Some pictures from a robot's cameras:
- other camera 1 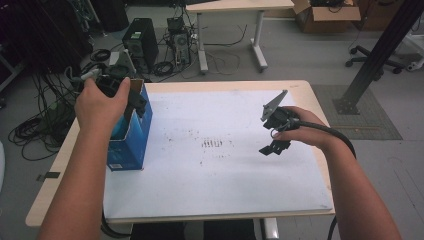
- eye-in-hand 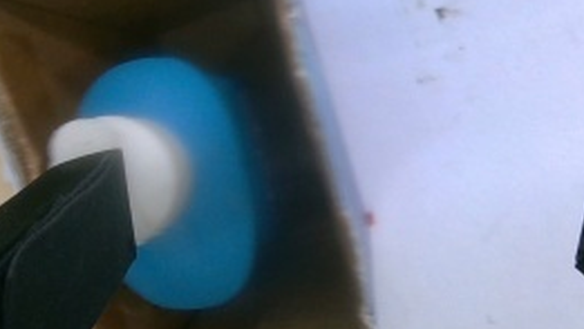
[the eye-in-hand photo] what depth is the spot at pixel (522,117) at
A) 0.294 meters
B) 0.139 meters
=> A
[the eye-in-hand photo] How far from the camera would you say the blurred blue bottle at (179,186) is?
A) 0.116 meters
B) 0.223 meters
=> A
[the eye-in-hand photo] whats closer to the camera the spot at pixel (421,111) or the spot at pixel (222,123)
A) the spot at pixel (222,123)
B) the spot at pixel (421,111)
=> A
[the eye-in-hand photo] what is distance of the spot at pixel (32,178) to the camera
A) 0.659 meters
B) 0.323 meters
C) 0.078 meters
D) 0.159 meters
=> D
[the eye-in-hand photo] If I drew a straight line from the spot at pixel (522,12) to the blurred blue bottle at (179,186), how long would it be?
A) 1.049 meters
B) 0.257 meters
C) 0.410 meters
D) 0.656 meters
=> B
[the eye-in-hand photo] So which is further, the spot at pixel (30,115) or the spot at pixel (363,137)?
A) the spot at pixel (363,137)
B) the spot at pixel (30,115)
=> A
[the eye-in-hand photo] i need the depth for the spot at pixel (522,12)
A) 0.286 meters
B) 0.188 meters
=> A
